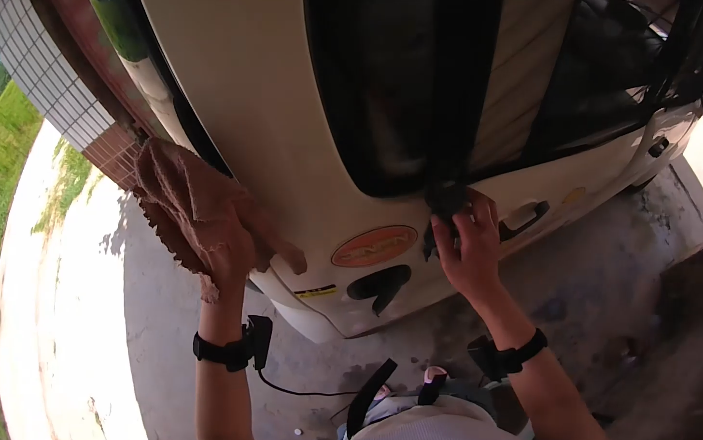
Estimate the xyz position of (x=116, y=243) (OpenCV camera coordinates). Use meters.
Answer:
(-1.717, 0.150, 1.664)

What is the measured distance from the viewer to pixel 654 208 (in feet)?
3.75

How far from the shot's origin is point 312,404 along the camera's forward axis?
46.25 inches

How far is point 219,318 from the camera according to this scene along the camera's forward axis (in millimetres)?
290

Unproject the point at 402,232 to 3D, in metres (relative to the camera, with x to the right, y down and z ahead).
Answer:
(0.079, 0.019, 0.461)

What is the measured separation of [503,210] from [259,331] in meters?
0.44

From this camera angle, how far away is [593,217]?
109.6 cm

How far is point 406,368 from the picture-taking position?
3.807 feet

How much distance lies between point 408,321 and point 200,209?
1323mm

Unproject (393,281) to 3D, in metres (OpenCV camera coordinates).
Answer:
(0.081, 0.118, 0.565)

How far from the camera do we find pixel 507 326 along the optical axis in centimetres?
31.3

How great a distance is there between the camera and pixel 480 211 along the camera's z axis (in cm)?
33.8

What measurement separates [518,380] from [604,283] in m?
1.20

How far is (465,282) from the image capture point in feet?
1.08

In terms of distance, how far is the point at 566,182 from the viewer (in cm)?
53.5
